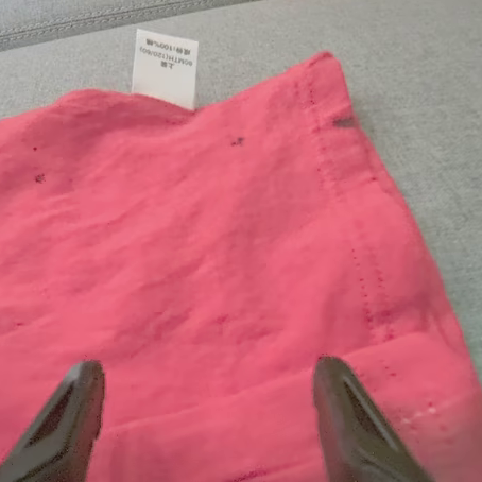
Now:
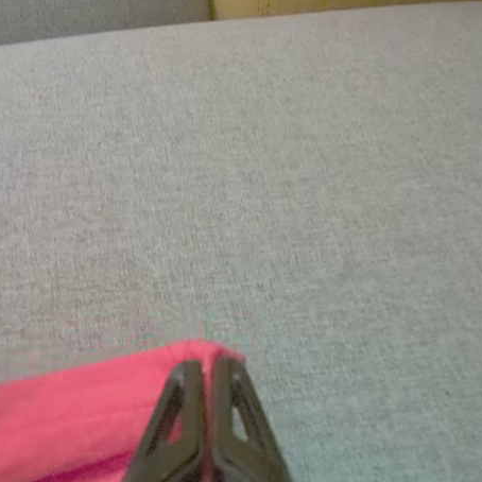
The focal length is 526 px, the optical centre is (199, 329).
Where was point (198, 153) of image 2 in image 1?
[300, 17]
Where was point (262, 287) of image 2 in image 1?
[361, 59]
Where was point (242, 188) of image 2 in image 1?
[338, 25]
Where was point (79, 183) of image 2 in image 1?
[210, 37]
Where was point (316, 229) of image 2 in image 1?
[402, 34]
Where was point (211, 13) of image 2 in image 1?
hidden
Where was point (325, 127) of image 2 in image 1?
out of view
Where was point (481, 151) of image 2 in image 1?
out of view
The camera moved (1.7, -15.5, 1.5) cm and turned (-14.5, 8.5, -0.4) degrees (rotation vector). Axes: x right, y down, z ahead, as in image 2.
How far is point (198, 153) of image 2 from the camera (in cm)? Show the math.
In image 1: (300, 17)
Lens distortion: small
With the camera's turn undone = (300, 17) rotated by (14.5, -8.5, 0.4) degrees = (236, -190)
Shift in y = -190 − 153 = -343 px
Pixels from centre = -190 − 329 = -519 px
Depth = (focal length × move down − pixels from centre × move ahead) / shift = (526 × (-15.5) − (-519) × 1.5) / (-343) = (-8153 − (-778.5)) / (-343) = -7374.5 / (-343) = 21.5 cm
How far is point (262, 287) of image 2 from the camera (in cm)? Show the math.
In image 1: (361, 59)
Lens distortion: small
With the camera's turn undone = (361, 59) rotated by (14.5, -8.5, 0.4) degrees = (303, -122)
Shift in y = -122 − 287 = -409 px
Pixels from centre = -122 − 329 = -451 px
Depth = (focal length × move down − pixels from centre × move ahead) / shift = (526 × (-15.5) − (-451) × 1.5) / (-409) = (-8153 − (-676.5)) / (-409) = -7476.5 / (-409) = 18.3 cm
